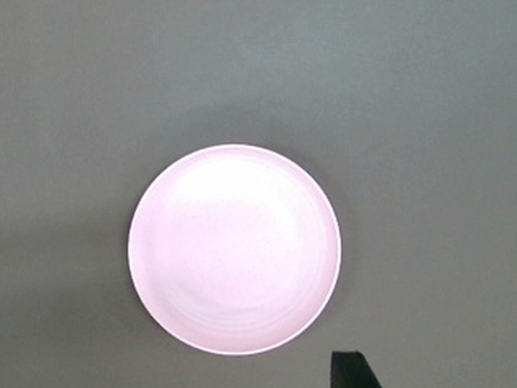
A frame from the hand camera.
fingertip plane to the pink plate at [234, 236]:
417 millimetres
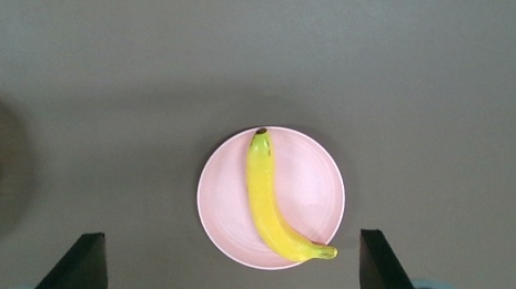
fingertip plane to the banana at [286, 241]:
381 millimetres
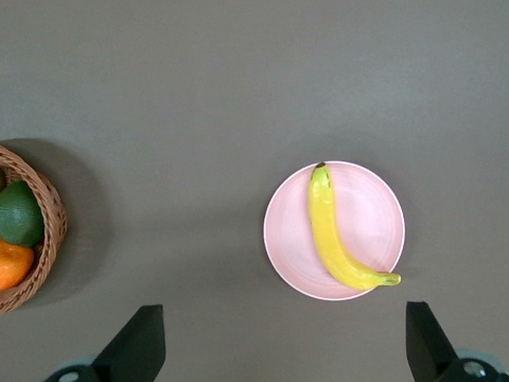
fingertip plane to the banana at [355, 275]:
385 millimetres
